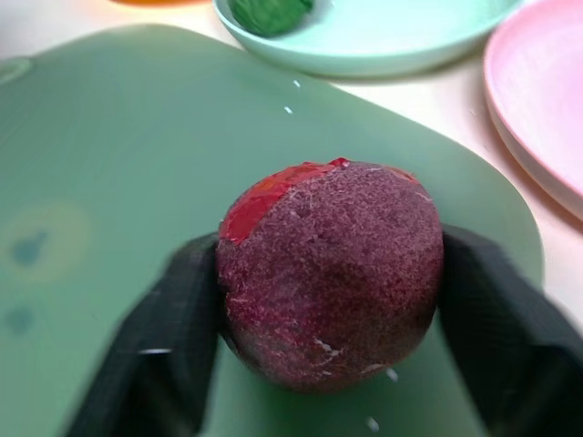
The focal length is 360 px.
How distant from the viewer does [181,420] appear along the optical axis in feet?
0.208

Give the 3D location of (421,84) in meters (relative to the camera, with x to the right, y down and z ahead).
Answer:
(0.071, -0.072, 0.191)

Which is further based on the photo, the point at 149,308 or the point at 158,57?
the point at 158,57

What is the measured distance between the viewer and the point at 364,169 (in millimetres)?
82

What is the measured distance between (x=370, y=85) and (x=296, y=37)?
0.067 meters

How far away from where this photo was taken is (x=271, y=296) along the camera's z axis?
7.1cm

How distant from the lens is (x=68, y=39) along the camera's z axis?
262mm

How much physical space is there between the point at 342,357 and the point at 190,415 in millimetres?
31

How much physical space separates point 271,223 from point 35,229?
0.130 metres

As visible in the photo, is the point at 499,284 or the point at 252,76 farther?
the point at 252,76

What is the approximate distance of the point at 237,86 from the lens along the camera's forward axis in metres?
0.203

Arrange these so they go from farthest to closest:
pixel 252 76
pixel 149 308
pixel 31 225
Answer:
pixel 252 76, pixel 31 225, pixel 149 308

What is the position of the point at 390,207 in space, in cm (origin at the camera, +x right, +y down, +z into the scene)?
(2.2, -0.2, 7.6)

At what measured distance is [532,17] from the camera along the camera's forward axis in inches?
7.30

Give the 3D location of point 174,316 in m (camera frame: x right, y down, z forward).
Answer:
(-0.020, 0.018, 0.064)

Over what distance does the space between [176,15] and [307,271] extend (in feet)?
0.902

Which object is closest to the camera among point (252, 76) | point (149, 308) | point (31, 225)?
point (149, 308)

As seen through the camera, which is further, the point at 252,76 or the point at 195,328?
the point at 252,76

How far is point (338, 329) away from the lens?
0.071 meters

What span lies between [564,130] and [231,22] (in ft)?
0.624

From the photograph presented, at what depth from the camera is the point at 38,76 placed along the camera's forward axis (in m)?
0.228

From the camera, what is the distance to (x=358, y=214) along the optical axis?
7.3cm

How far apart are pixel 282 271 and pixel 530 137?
14.1cm
